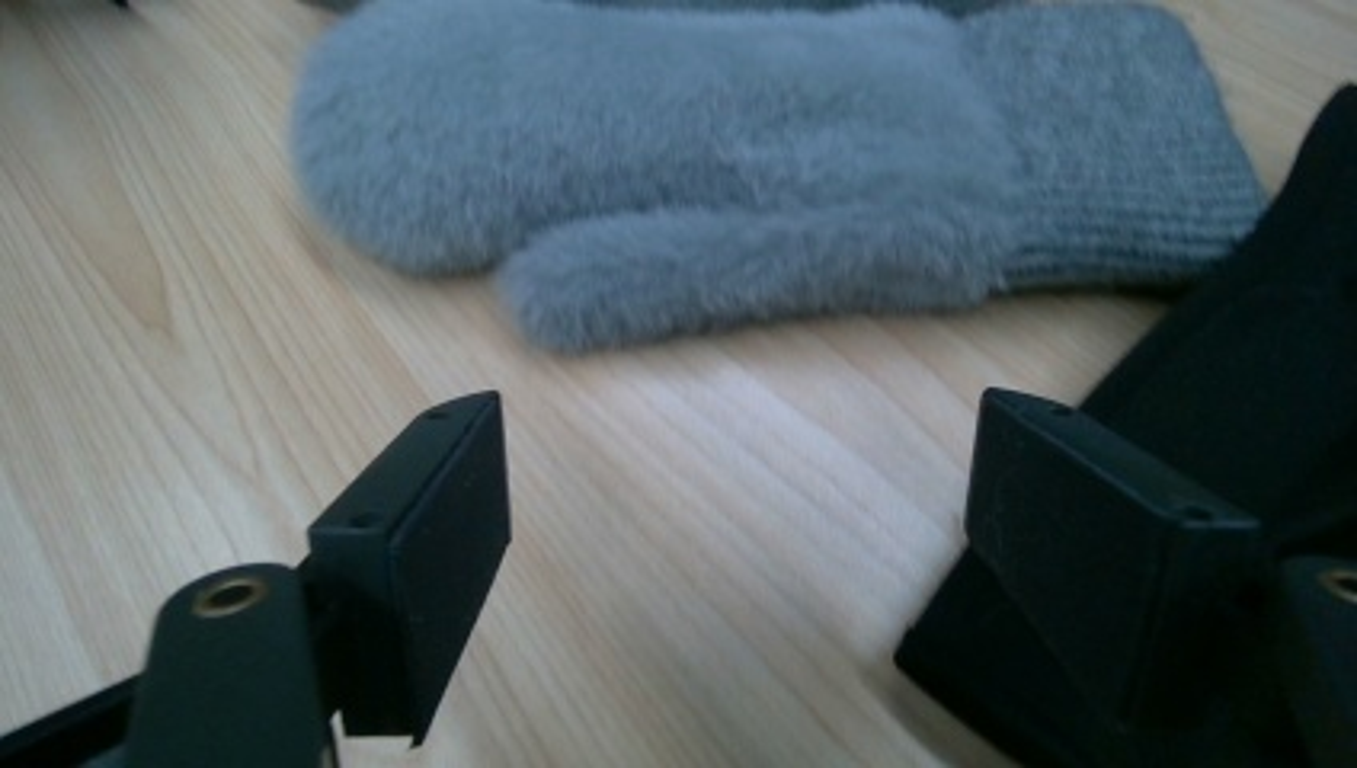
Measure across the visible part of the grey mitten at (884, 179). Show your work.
Actual size ≈ 22.7 cm
Opposite edges: (298, 173), (1255, 183)
Size in pixels = √((1255 − 298)² + (183 − 173)²) = 957 px
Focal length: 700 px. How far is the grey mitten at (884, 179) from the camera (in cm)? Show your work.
Depth = focal length × actual size ÷ size in pixels = 700 × 22.7 ÷ 957 = 16.6 cm
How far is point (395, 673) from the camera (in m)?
0.068
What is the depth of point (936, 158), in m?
0.161
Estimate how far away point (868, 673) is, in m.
0.128
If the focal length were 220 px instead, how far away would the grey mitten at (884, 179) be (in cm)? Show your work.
Depth = focal length × actual size ÷ size in pixels = 220 × 22.7 ÷ 957 = 5.2 cm
